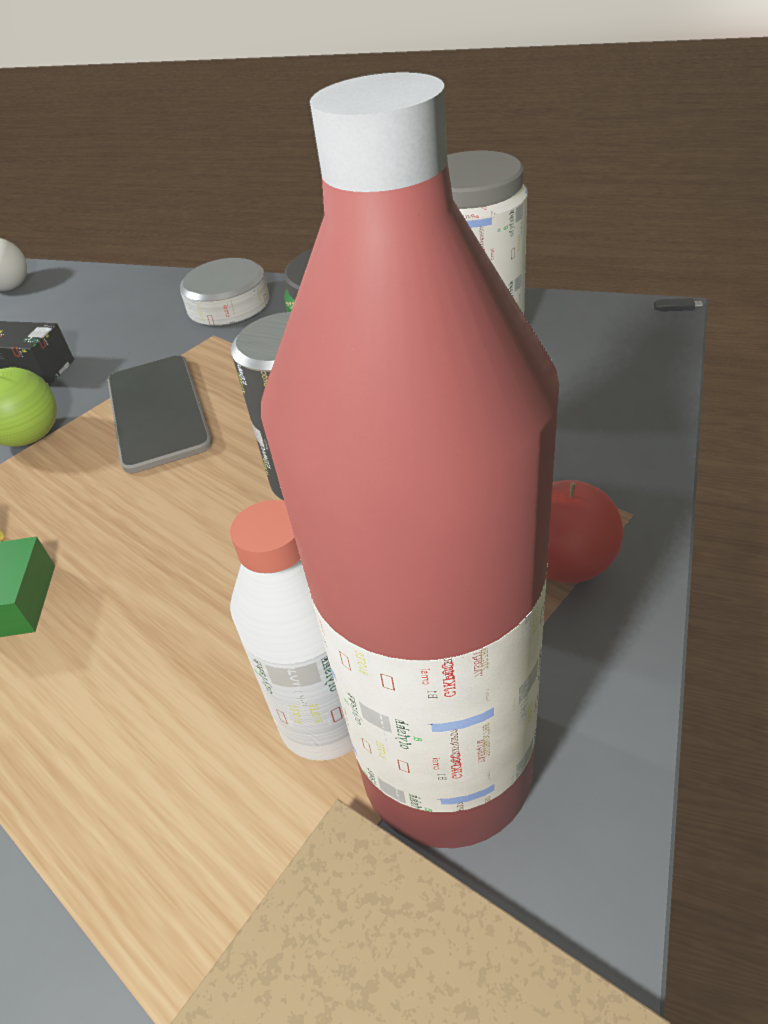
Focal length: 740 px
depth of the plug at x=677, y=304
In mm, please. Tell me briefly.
657 millimetres from the camera.
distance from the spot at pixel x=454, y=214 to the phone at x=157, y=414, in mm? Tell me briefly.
About 487 millimetres, straight-line.
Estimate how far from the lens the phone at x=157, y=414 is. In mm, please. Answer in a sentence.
It's roughly 619 millimetres from the lens.
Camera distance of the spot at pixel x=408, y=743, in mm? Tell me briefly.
Somewhere near 282 millimetres.
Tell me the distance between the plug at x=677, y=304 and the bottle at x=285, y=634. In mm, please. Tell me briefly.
Best guess: 516 millimetres.
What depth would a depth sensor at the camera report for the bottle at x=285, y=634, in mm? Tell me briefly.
Somewhere near 313 millimetres.
